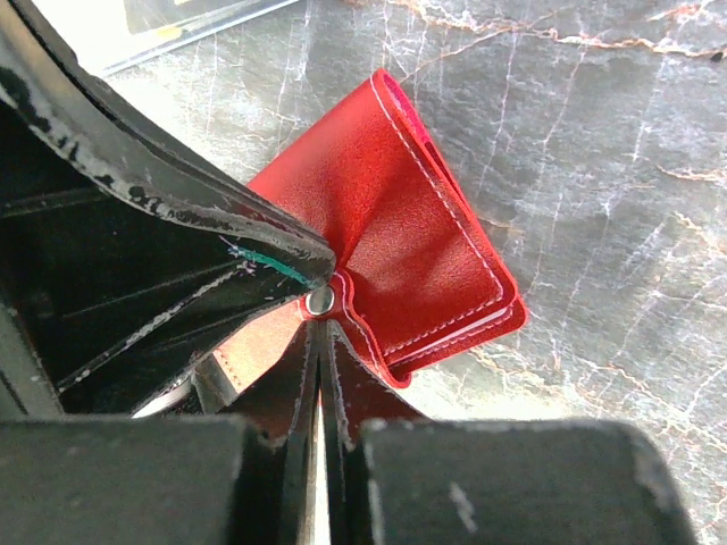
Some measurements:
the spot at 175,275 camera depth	0.10 m
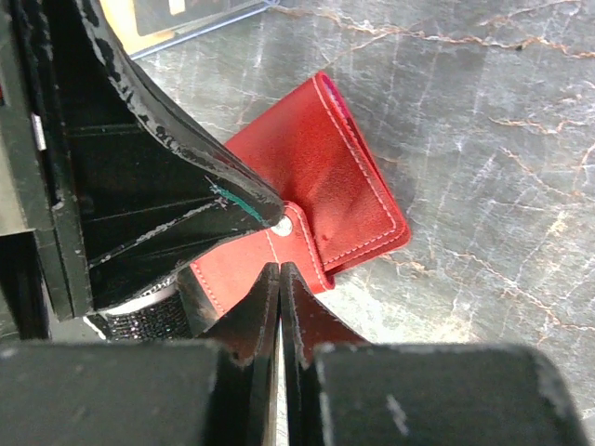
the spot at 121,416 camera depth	0.03 m
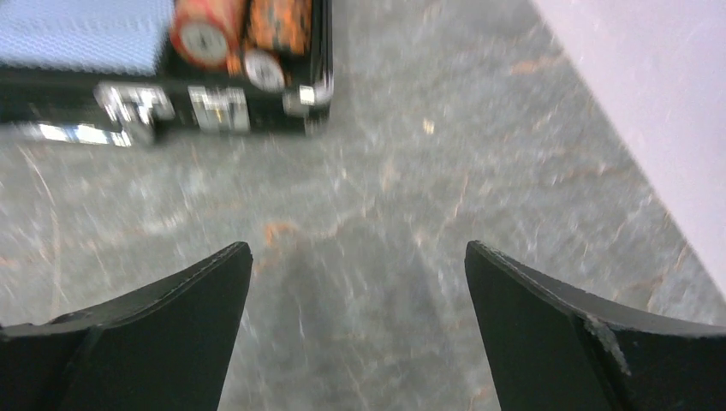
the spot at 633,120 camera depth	0.29 m
